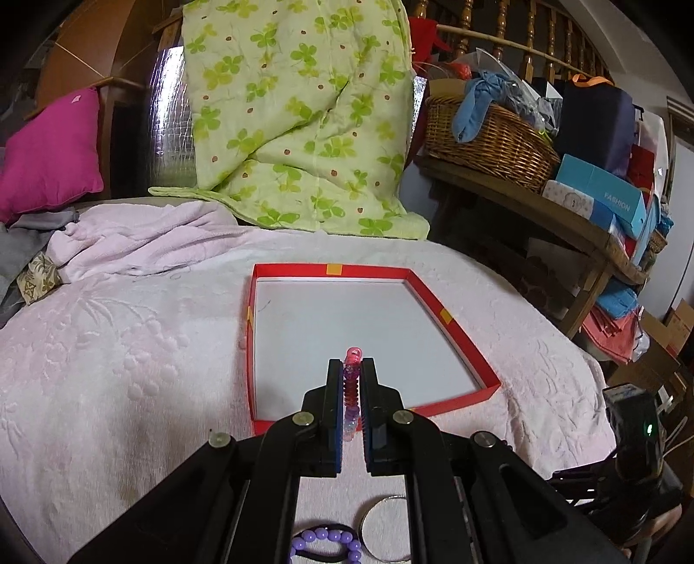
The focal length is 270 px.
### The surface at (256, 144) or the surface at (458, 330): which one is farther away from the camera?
surface at (256, 144)

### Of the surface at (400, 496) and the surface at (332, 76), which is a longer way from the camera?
surface at (332, 76)

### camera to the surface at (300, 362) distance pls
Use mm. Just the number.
275

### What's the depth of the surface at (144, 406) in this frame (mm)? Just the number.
185

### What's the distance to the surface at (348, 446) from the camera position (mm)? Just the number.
207

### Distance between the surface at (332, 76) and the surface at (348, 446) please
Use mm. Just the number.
974

